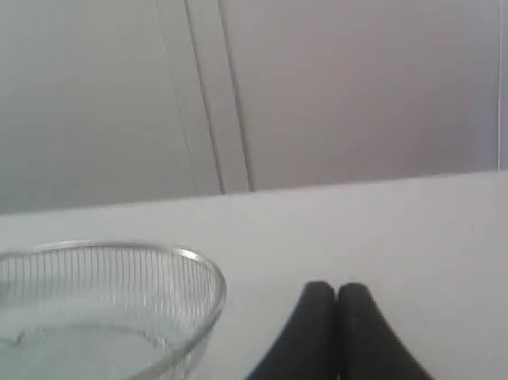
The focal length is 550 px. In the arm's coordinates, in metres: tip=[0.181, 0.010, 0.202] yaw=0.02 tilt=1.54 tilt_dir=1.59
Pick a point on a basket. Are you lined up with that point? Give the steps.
Basket: pixel (187, 315)
Spot straight below the gripper: below the image
Offset right in the image ≈ -0.135 m
Offset up in the image ≈ 0.282 m
Image right, in the arm's axes = (cos(yaw), sin(yaw)) = (cos(0.02), sin(0.02)) = (1.000, 0.020)
Image up, in the arm's axes = (-sin(yaw), cos(yaw)) = (-0.020, 1.000)
Move = offset right × image right + offset up × image up = -0.135 × (1.000, 0.020) + 0.282 × (-0.020, 1.000) = (-0.141, 0.279) m
New position = tip + move = (0.181, 0.010) + (-0.141, 0.279) = (0.040, 0.289) m
Distance to move = √((-0.141)² + 0.279²) = 0.313 m
Lined up (within 0.02 m)? 0.313 ≥ 0.02, so no
